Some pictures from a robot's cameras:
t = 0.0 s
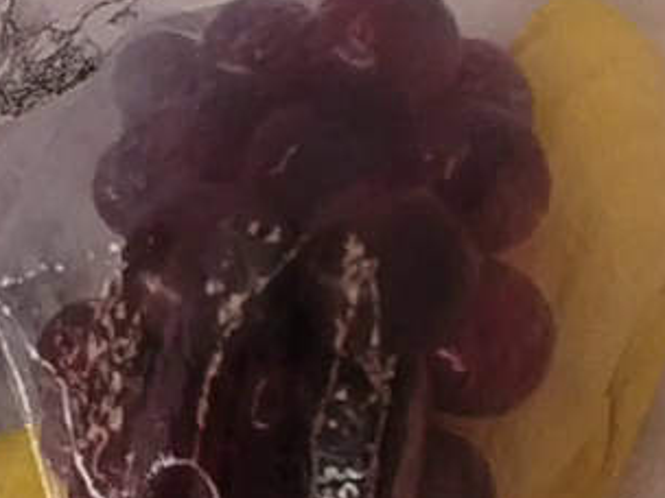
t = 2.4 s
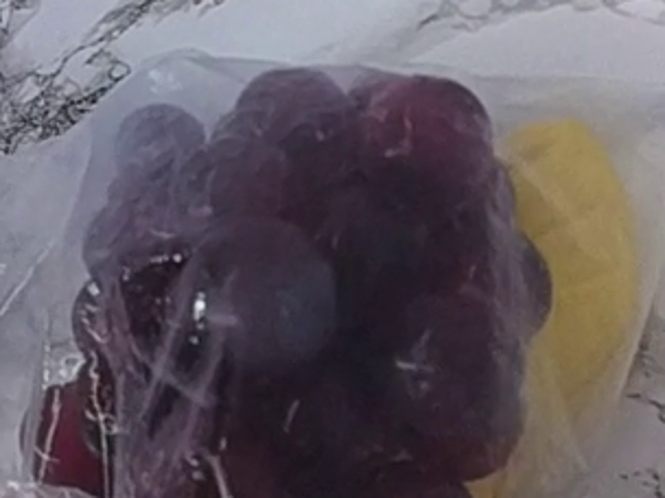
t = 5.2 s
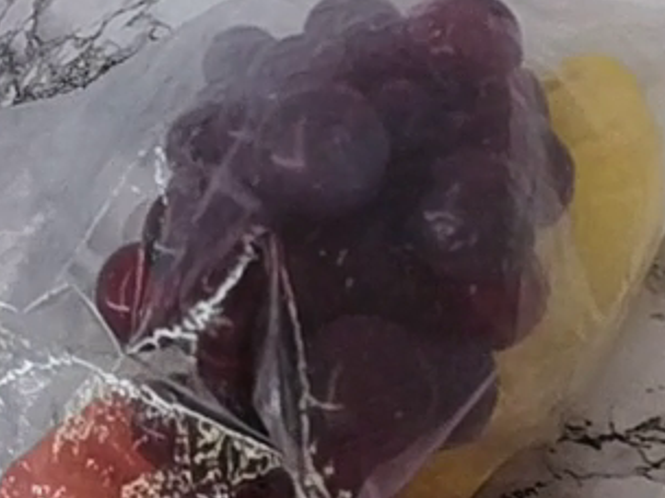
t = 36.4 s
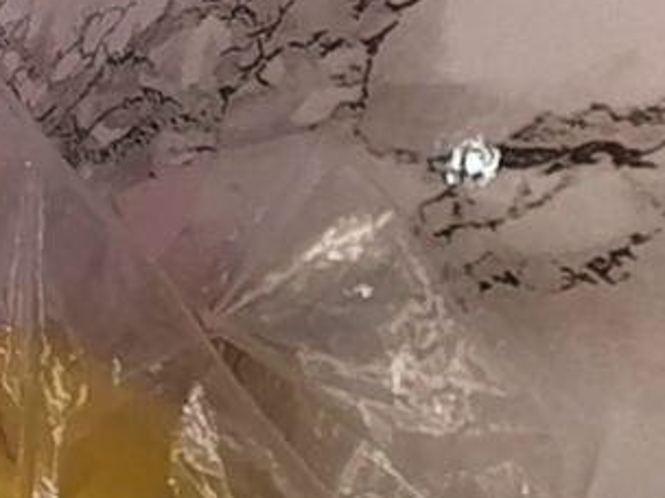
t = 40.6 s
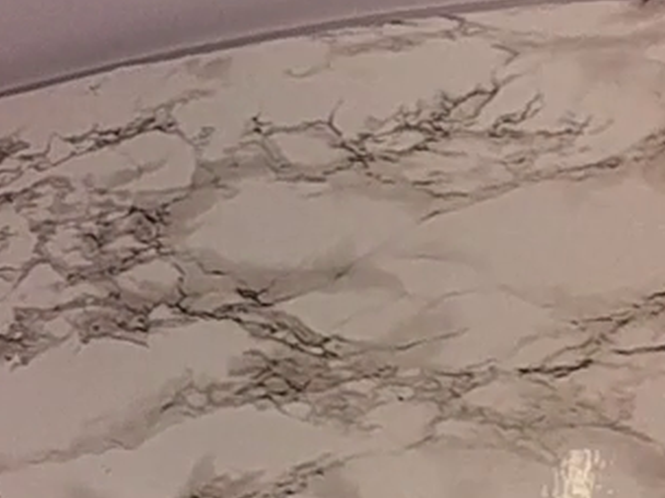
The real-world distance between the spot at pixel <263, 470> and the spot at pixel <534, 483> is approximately 11.8 cm.
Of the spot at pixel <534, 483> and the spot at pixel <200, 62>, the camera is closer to the spot at pixel <534, 483>.
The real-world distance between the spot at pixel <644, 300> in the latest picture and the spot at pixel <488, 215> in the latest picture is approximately 8.5 cm.
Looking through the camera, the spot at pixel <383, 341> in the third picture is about 11.2 cm away.
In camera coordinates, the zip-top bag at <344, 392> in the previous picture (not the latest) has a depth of 10.8 cm.
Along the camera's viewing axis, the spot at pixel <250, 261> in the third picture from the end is 11.3 cm out.
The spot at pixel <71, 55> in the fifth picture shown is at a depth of 57.1 cm.
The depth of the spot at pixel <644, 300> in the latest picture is 29.5 cm.
